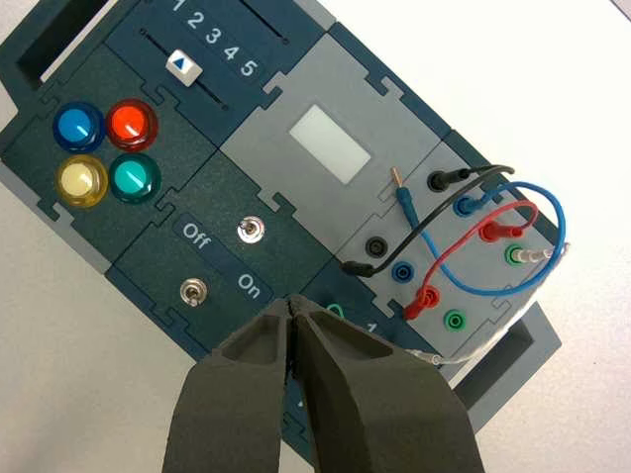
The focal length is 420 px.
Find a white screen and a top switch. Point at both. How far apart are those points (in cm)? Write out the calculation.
White screen: pixel (330, 143), depth ≈ 26.2 cm
Top switch: pixel (251, 231), depth ≈ 26.3 cm
Difference in the image plane ≈ 7.3 cm
Depth difference = 26.3 - 26.2 = 0.1 cm
Straight-line distance = √(difference in the image plane² + depth difference²) = √(7.3² + 0.1²) = 7.3 cm
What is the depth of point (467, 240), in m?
0.26
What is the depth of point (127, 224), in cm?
26.4
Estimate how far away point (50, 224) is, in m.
0.27
